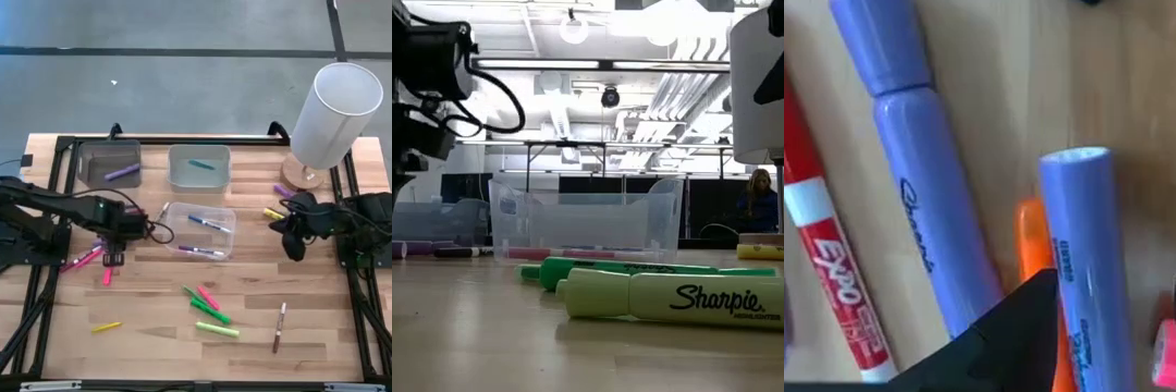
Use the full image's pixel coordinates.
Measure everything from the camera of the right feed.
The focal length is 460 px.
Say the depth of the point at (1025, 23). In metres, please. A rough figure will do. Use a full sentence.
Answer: The range from the camera to the point at (1025, 23) is 0.12 metres.
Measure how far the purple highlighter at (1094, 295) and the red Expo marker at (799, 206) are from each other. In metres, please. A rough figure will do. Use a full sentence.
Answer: Measured in 3D, the distance from the purple highlighter at (1094, 295) to the red Expo marker at (799, 206) is 0.09 metres.
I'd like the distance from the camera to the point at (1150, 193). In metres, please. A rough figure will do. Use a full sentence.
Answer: Looking through the camera, the point at (1150, 193) is about 0.12 metres away.
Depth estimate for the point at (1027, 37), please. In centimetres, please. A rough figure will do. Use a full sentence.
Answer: The depth of the point at (1027, 37) is 12 centimetres.
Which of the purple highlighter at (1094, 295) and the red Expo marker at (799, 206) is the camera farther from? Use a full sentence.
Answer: Of the purple highlighter at (1094, 295) and the red Expo marker at (799, 206), the more distant from the viewpoint is the red Expo marker.
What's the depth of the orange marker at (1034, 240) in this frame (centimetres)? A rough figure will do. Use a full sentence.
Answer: The range from the camera to the orange marker at (1034, 240) is 12 centimetres.
